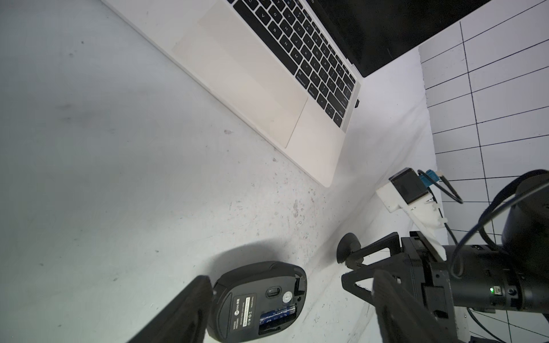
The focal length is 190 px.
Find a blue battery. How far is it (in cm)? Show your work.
Pixel: (286, 311)
Edge pixels: (259, 320), (296, 307)
Size in the image = √((296 − 259)² + (320 − 307)²) = 39 px
Real size ≈ 3.8 cm
Distance = focal length × real size / size in the image = 190 × 3.8 / 39 = 18.5 cm
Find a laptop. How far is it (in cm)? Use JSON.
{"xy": [258, 50], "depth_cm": 22.5}
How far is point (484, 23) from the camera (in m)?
0.495
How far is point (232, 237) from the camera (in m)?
0.189
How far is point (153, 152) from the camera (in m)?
0.155
